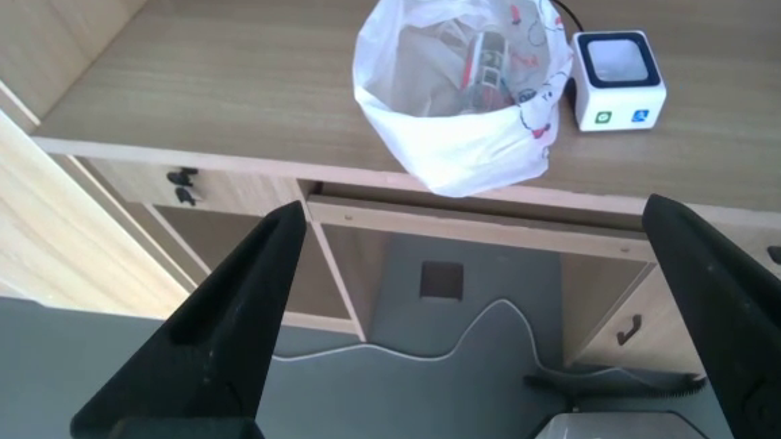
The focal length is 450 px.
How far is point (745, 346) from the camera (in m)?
0.087
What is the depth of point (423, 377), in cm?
101.4
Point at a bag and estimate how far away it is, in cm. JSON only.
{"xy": [458, 91], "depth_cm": 51.9}
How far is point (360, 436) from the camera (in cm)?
95.0
